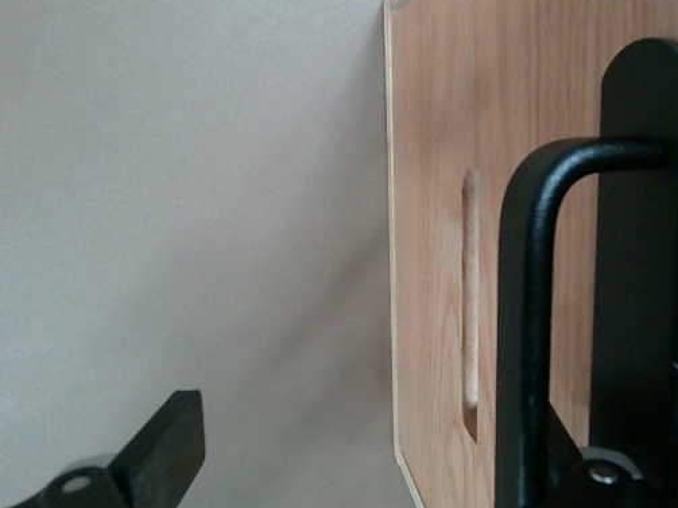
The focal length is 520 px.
How far should you strafe to line up with the thin black bar handle? In millimetres, please. 41 millimeters right
Let me know the depth of the thin black bar handle. In millimetres, please. 103 millimeters
wrist camera: gripper needs up or down to point at the thin black bar handle? up
